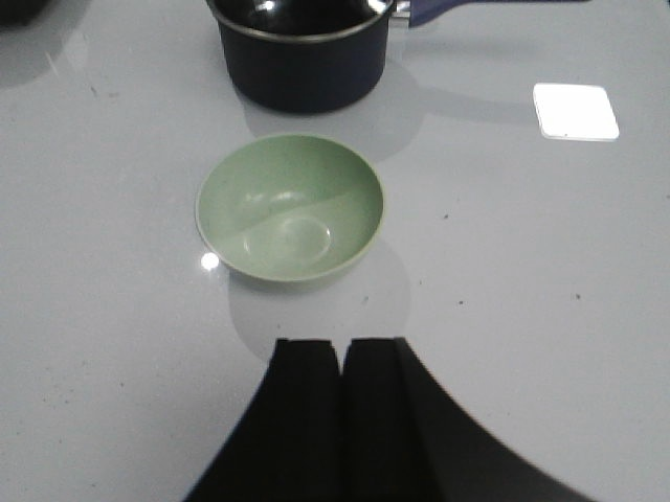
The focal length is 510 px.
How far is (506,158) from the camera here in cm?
49.5

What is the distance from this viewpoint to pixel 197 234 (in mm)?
435

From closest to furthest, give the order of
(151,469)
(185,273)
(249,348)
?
(151,469) → (249,348) → (185,273)

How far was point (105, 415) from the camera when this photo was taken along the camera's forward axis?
34.5 cm

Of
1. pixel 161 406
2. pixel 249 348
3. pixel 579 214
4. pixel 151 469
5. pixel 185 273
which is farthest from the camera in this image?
pixel 579 214

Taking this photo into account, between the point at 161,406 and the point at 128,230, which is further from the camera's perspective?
the point at 128,230

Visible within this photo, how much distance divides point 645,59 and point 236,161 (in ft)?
1.609

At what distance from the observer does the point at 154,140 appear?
49.6cm

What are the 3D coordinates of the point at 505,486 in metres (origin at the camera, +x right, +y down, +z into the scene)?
(0.023, 0.033, 0.069)

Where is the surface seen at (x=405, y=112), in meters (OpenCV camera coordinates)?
(0.076, -0.130, 0.531)

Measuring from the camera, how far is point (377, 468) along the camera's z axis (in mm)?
78

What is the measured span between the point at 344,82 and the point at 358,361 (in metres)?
0.432

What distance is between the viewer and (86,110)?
51.8cm

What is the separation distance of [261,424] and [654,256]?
0.446 m

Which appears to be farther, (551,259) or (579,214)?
(579,214)

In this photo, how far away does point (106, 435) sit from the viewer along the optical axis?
337mm

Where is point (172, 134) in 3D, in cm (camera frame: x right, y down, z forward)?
(-15.5, -10.2, 50.3)

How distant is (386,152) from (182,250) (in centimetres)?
21.2

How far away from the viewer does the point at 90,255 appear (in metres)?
0.418

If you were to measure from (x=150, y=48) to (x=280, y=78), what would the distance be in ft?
0.631

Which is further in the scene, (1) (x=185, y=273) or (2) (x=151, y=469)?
(1) (x=185, y=273)

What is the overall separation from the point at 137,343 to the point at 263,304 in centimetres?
9.4

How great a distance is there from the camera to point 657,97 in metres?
0.553
